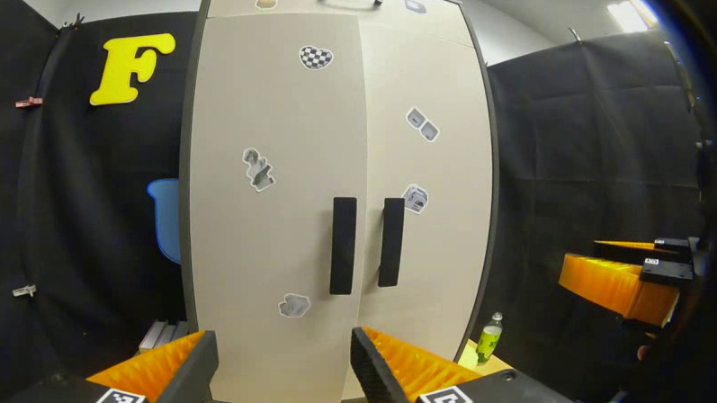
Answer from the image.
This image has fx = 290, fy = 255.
Looking at this photo, would you say pixel 414,177 is nearer to the camera than pixel 119,59? Yes or no? Answer: yes
What depth does the camera see pixel 385,340 at, in mm? Just the number. Answer: 133
What distance is pixel 421,31 from the camera at, in mm? Just the number. Answer: 428
Can you tell me whether pixel 246,176 or pixel 502,99 is closer to the camera? Answer: pixel 246,176
